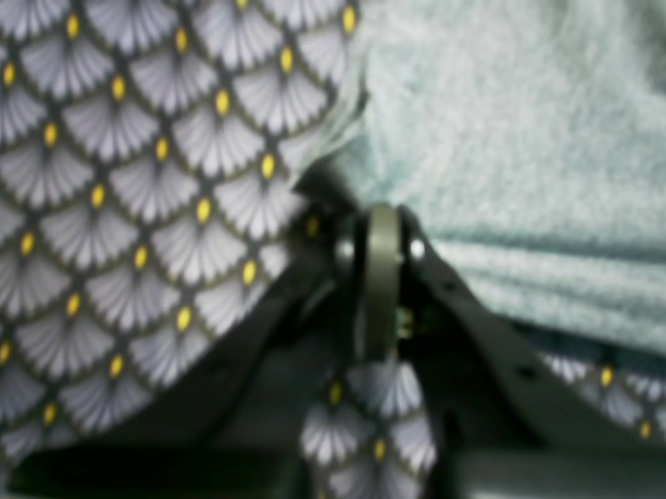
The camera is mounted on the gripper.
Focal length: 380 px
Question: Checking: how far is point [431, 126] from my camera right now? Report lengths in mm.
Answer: 137 millimeters

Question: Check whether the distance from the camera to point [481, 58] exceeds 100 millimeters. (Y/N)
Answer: Y

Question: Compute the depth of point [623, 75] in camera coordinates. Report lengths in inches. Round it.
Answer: 6 inches

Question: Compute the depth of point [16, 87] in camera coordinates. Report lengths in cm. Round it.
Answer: 15 centimeters

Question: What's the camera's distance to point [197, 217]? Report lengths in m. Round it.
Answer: 0.15 meters

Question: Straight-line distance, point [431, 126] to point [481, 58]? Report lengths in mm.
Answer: 41 millimeters

